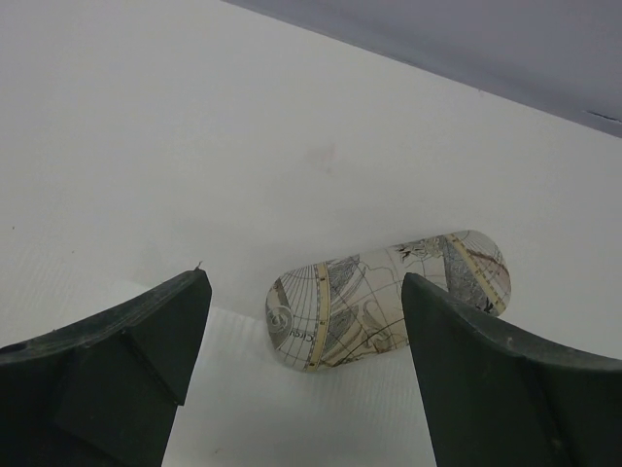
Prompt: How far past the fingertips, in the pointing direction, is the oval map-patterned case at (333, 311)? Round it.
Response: That'd be 0.02 m.

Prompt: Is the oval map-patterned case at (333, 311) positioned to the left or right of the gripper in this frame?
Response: Right!

